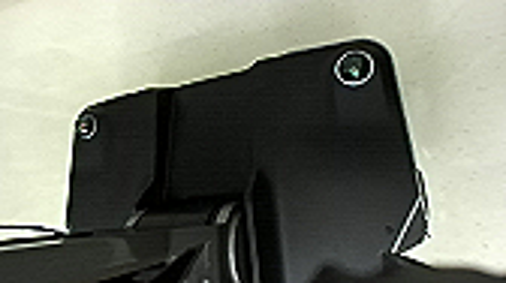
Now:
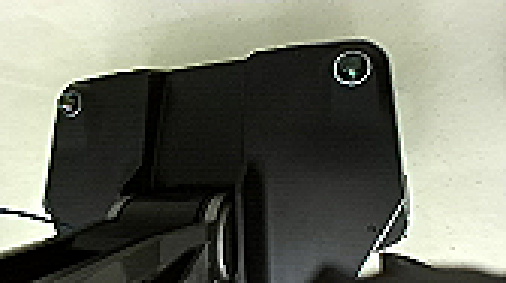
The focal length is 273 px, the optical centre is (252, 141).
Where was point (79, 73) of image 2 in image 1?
[93, 97]
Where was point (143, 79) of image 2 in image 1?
[152, 97]
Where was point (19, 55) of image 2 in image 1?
[41, 85]
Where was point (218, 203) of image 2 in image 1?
[227, 212]
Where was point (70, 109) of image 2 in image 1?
[86, 131]
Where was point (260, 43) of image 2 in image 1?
[263, 52]
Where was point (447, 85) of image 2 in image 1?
[460, 76]
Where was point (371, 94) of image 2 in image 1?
[376, 92]
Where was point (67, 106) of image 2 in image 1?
[83, 129]
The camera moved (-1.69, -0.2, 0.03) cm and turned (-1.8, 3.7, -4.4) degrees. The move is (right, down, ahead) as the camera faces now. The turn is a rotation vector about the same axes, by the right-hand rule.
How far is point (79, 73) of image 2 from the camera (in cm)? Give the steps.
Match in image 1: (93, 97)
Lens distortion: small
Without the rotation = (93, 97) rotated by (1.8, -3.7, 4.4) degrees = (72, 73)
Shift in x = 72 - 79 = -7 px, too small to triangulate
Estimated depth ≈ 91.0 cm
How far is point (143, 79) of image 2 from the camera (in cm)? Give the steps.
Match in image 1: (152, 97)
Lens distortion: small
Without the rotation = (152, 97) rotated by (1.8, -3.7, 4.4) degrees = (135, 78)
Shift in x = 135 - 143 = -8 px, too small to triangulate
Estimated depth ≈ 51.7 cm
